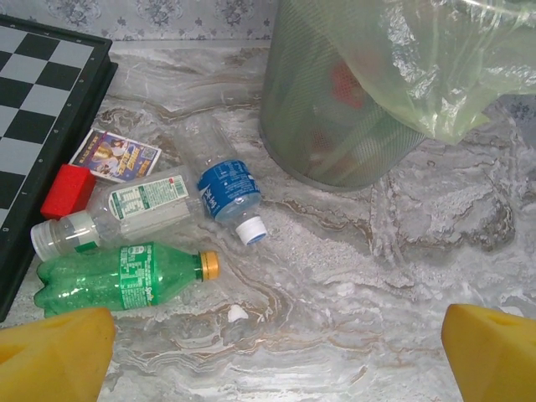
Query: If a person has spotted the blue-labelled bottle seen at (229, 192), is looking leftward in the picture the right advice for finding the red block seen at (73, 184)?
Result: yes
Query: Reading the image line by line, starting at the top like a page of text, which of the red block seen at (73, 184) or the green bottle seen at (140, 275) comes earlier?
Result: the red block
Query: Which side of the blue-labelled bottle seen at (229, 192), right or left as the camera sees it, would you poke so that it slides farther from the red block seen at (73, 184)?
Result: left
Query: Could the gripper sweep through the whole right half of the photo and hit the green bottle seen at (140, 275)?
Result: no
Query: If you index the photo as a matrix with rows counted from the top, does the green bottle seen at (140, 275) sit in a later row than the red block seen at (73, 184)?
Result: yes
